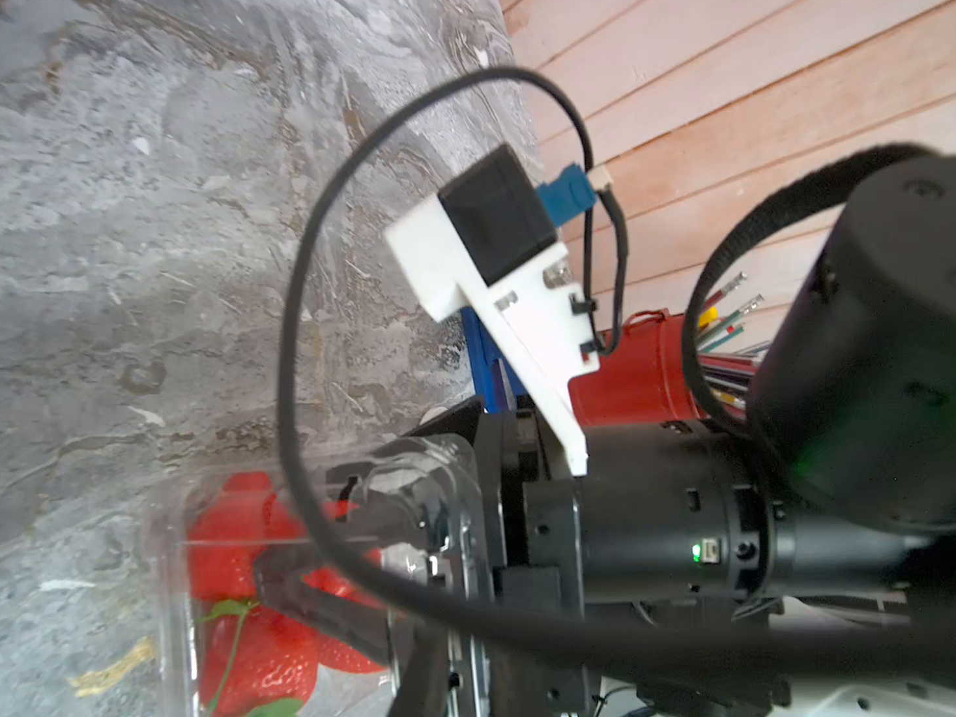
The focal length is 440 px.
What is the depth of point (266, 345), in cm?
19.9
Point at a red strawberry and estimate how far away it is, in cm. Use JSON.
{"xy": [279, 651], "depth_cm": 14.9}
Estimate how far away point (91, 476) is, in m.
0.146
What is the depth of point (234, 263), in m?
0.192
